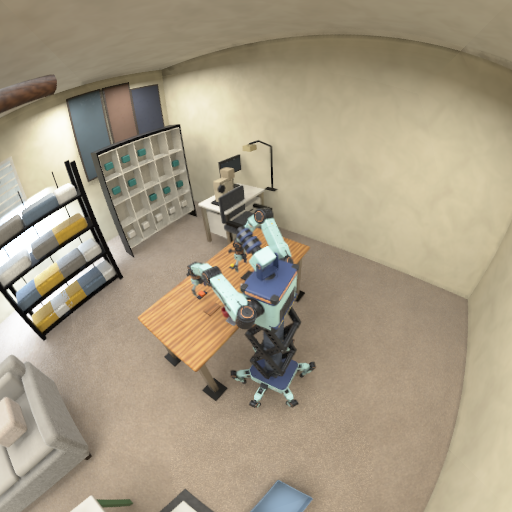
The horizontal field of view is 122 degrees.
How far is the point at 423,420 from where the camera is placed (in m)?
1.529

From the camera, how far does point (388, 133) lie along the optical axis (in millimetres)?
2279

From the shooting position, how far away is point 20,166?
2.308m

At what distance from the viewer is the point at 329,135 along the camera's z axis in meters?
2.764

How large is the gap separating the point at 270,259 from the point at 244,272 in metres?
1.121

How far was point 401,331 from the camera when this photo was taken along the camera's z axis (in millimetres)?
2384

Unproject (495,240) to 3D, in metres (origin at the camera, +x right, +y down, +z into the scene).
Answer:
(3.030, -0.196, 1.946)

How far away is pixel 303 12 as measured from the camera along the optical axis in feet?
4.192

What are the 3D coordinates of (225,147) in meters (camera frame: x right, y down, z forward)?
(-0.540, -1.922, 3.931)

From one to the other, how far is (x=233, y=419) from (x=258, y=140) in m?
3.430

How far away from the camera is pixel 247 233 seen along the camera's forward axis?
1.200m

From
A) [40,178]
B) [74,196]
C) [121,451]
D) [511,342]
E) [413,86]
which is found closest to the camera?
[511,342]

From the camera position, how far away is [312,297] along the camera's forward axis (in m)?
2.934

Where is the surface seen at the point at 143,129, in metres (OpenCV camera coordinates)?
(-2.228, -2.506, 3.934)

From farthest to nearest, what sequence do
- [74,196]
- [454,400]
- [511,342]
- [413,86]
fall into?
[74,196]
[413,86]
[454,400]
[511,342]

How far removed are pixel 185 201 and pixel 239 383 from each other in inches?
136.81

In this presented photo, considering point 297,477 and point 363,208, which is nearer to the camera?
point 297,477

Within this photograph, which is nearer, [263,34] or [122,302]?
[263,34]

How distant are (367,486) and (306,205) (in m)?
3.660

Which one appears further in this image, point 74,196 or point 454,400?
point 74,196

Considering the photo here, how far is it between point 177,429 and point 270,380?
39.95 inches

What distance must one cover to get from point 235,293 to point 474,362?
8.944 ft

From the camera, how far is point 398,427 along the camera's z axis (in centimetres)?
155.1
